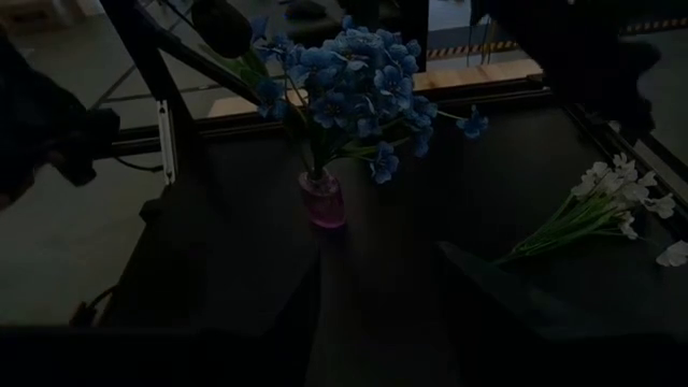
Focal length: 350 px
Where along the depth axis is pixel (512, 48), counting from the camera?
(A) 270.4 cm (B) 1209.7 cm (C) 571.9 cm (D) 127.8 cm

(A)

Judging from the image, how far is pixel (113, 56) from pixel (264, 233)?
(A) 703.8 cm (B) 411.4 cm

(B)

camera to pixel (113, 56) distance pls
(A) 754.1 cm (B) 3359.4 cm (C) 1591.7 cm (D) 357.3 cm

(D)

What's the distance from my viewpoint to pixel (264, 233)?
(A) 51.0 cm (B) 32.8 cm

(A)

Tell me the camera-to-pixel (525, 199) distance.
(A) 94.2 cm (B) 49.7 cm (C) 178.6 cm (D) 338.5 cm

(B)

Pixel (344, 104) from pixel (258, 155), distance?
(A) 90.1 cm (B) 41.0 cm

(B)

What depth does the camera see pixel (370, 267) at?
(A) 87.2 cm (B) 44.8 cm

(B)

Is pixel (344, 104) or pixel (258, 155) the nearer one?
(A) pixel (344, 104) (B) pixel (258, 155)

(A)

